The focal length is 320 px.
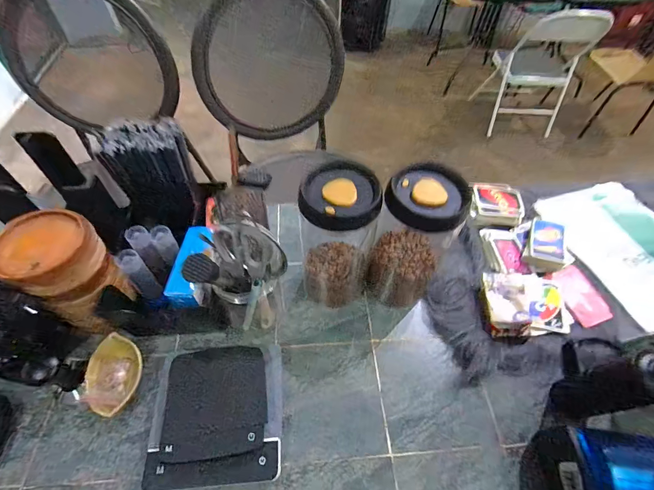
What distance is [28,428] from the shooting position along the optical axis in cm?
42.0

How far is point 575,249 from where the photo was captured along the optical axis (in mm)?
647

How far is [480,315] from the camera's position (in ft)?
1.643

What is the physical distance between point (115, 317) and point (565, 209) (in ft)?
2.850

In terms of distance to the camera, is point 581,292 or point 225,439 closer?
point 225,439

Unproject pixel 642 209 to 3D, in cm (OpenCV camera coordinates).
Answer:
(62.2, -7.1, 64.0)

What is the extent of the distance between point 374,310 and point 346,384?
0.124 meters

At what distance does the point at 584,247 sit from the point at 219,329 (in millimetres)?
698

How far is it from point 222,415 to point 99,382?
17.1 cm

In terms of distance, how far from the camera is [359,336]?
506 millimetres

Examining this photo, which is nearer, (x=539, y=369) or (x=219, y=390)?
(x=219, y=390)

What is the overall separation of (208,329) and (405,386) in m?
0.305

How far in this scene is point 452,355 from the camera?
482 millimetres

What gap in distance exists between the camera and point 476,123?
7.538ft

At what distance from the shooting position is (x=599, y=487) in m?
0.331

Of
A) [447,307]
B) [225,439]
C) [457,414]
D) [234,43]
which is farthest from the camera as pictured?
[234,43]

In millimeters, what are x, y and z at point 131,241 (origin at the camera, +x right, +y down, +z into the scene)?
(-279, -5, 462)

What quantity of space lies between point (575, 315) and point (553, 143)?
2121 millimetres

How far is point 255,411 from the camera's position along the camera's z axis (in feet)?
1.349

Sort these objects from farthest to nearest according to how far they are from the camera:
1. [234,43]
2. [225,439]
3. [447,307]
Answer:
[234,43]
[447,307]
[225,439]

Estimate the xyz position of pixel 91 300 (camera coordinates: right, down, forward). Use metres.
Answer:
(-0.316, 0.074, 0.437)

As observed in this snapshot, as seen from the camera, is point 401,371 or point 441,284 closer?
point 401,371

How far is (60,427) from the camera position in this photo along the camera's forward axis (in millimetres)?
419
